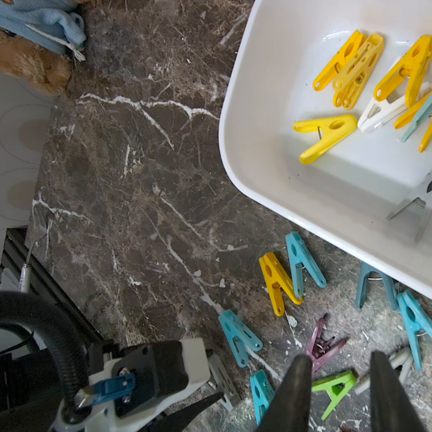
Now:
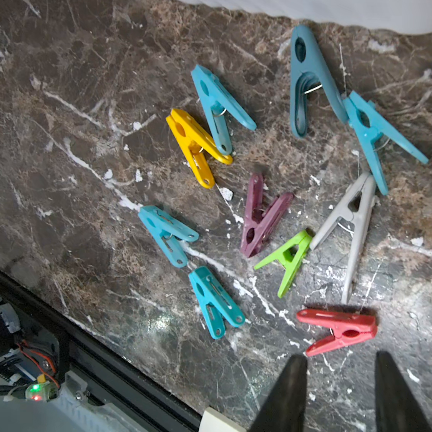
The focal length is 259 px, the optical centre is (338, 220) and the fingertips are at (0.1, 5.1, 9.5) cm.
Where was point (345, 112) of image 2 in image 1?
[397, 303]
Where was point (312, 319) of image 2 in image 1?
out of view
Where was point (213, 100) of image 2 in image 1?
[298, 260]
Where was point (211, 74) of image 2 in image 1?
[300, 239]
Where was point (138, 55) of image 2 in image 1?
[244, 201]
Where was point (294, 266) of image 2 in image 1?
[339, 399]
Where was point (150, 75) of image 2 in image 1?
[250, 218]
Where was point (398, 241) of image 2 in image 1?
[425, 404]
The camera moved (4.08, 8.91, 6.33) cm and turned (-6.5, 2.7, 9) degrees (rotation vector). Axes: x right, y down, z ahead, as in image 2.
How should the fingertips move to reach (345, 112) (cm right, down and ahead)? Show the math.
Same point in image 1: (397, 303)
Lens distortion: small, but non-square pixels can throw off triangulation
Depth ≈ 14.7 cm
Right of the camera ≈ 0.4 cm
Down from the camera ≈ -5.7 cm
From the fingertips = (right, down, depth) - fingertips = (0.4, -5.7, 14.7) - (0.1, 5.1, 9.5) = (0.3, -10.8, 5.2) cm
Between the fingers? no
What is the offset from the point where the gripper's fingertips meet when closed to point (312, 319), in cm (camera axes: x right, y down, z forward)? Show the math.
Same point in image 1: out of view, so can't triangulate
Depth ≈ 17.6 cm
Right of the camera ≈ -1.8 cm
Down from the camera ≈ 6.3 cm
From the fingertips = (right, down, depth) - fingertips = (-1.8, 6.3, 17.6) - (0.1, 5.1, 9.5) = (-1.9, 1.2, 8.1) cm
Between the fingers? no
